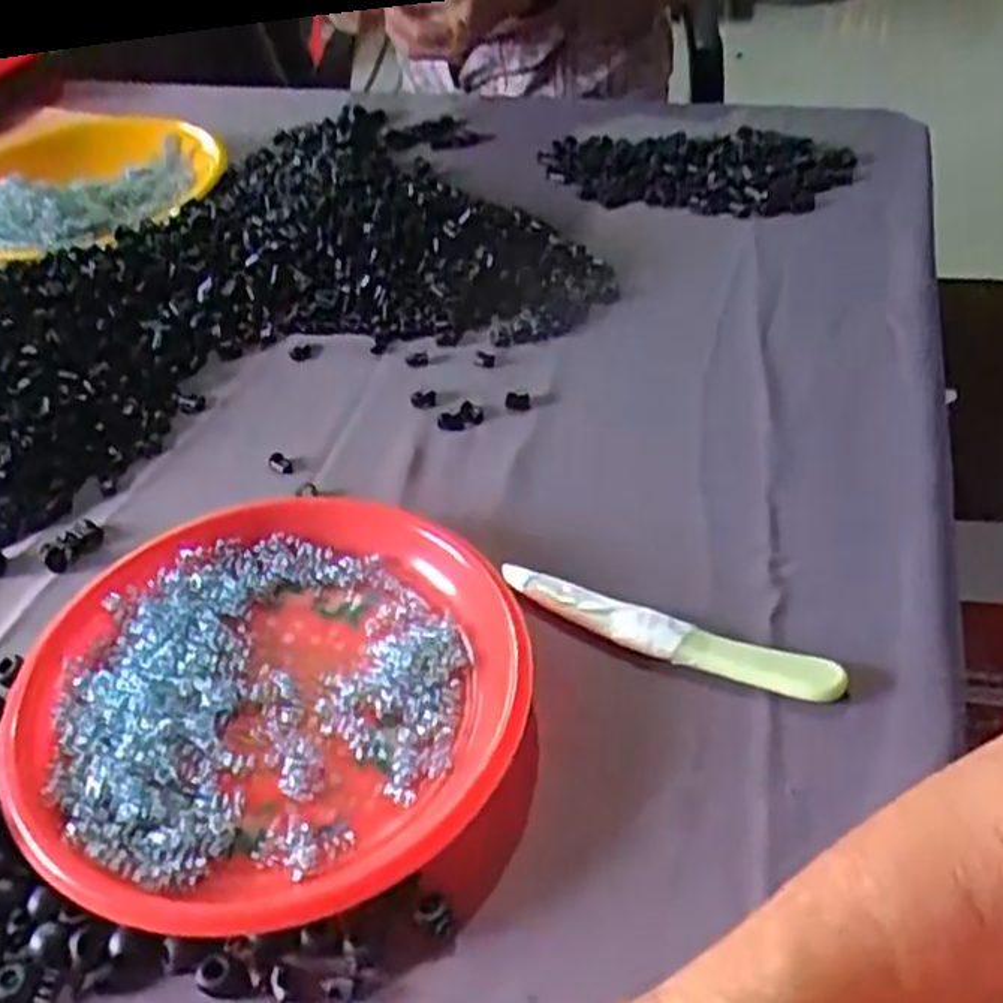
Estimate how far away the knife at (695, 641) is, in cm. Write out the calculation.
Edges: (508, 585), (847, 688)
Actual span across the view ~ 16.6 cm
Apparent span = sqrt((847 - 508)**2 + (688 - 585)**2) = 354 px
Focal length ~ 1010 px
Depth = focal length * actual span / apparent span = 1010 * 16.6 / 354 = 47.4 cm
